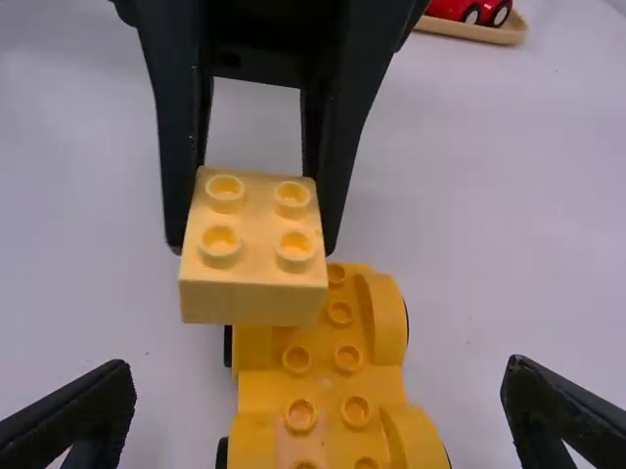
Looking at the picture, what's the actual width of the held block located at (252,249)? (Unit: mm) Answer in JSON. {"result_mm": 31}
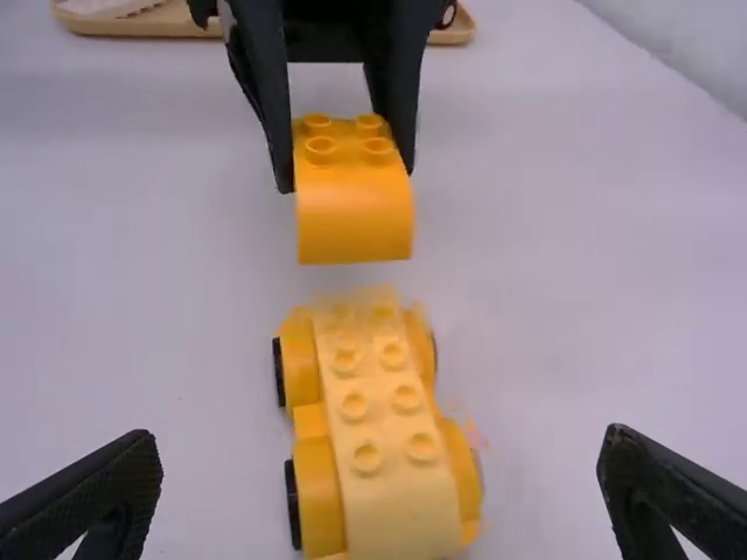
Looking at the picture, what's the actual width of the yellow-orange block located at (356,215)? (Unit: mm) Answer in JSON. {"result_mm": 30}
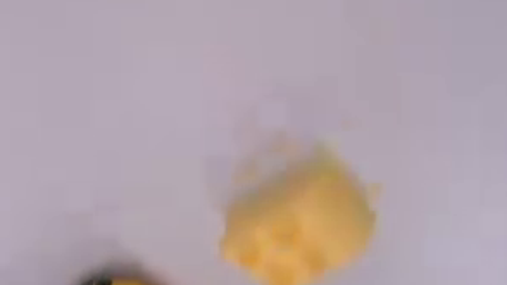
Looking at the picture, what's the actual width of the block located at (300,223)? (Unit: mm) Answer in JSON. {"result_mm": 39}
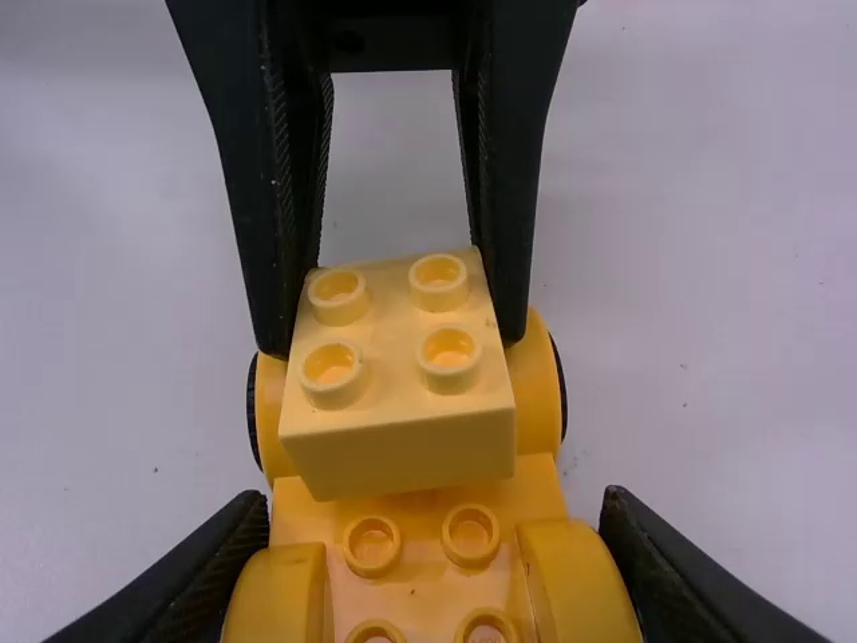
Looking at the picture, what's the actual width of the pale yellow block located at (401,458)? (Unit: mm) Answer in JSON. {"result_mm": 33}
